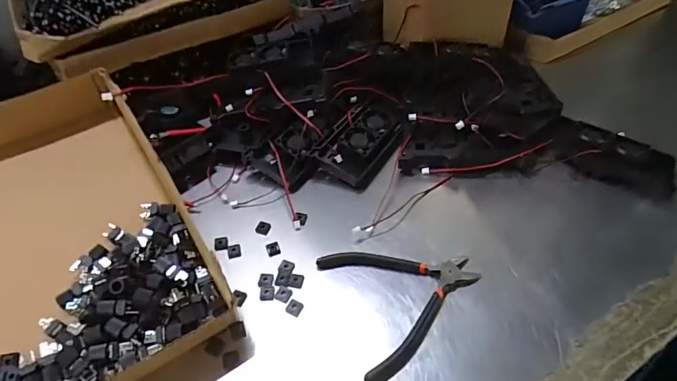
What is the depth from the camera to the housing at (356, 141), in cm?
53.6
